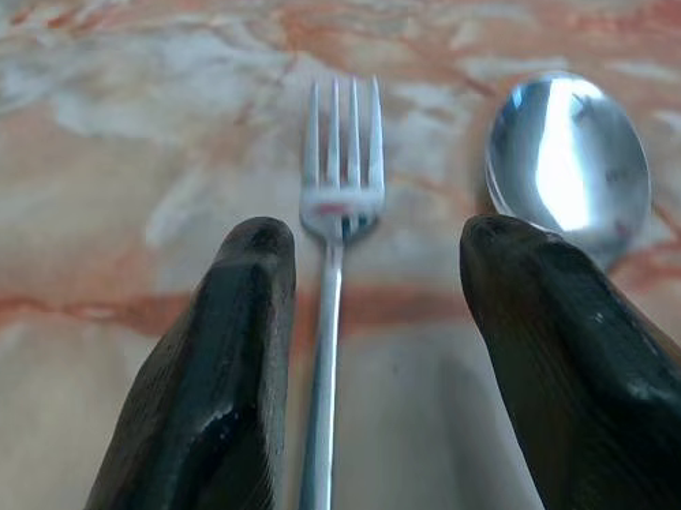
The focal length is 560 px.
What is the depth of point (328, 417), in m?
0.106
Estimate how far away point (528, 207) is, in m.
0.123
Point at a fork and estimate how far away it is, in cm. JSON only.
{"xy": [341, 203], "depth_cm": 14.4}
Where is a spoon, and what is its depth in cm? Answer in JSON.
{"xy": [565, 162], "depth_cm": 12.4}
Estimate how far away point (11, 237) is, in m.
0.150
